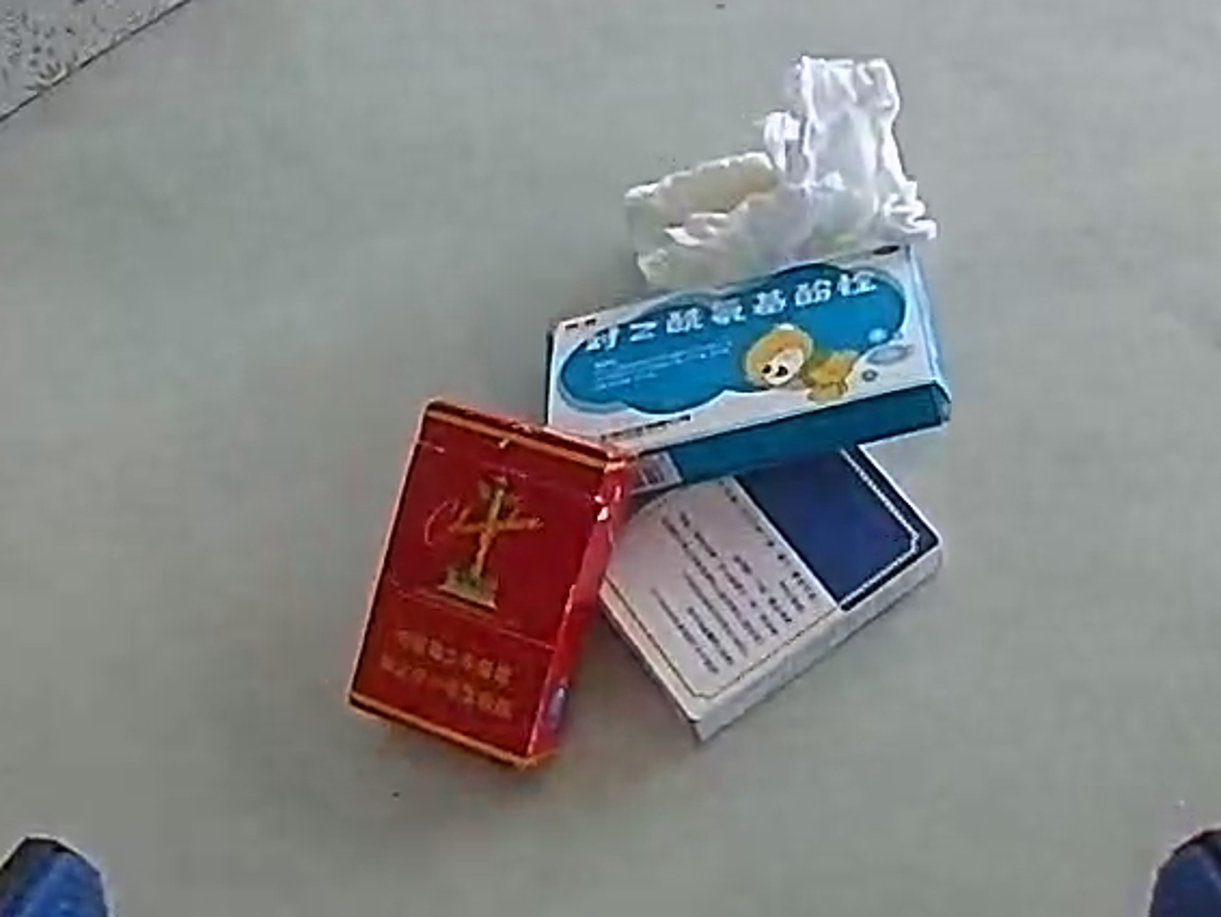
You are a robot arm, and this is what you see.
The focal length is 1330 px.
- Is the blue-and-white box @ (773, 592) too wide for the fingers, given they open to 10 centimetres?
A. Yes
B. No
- B
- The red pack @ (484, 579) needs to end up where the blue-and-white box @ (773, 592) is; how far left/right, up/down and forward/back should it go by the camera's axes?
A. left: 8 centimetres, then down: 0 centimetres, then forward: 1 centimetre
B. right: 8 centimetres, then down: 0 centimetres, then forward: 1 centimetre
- B
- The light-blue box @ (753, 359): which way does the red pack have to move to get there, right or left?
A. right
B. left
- A
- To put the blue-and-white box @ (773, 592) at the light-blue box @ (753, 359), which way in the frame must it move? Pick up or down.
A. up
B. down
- A
